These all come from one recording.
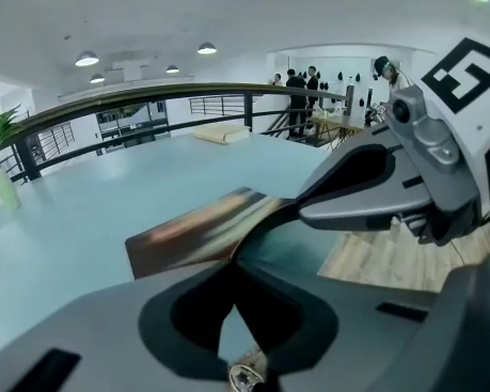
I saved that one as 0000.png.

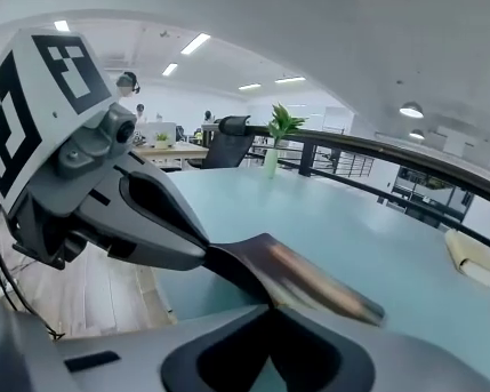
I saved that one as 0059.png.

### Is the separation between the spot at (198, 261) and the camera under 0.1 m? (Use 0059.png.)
no

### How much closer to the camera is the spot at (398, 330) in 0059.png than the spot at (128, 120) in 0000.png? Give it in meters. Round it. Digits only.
5.18

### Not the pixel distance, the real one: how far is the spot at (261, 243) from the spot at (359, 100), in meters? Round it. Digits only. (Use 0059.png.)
5.26

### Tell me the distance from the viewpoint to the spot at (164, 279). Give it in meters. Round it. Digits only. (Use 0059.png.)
0.19

